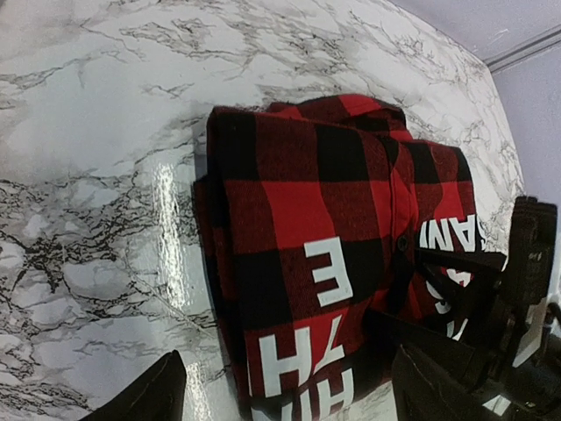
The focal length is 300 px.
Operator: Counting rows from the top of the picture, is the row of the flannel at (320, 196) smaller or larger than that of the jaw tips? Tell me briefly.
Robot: The row number is smaller for the flannel at (320, 196).
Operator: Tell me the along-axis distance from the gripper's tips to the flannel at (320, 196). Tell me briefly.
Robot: About 9.8 cm, forward only.
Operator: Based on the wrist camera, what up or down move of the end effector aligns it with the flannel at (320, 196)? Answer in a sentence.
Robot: Jog 2.6 cm up.
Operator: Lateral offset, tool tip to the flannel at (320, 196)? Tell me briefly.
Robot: Probably 1.9 cm right.
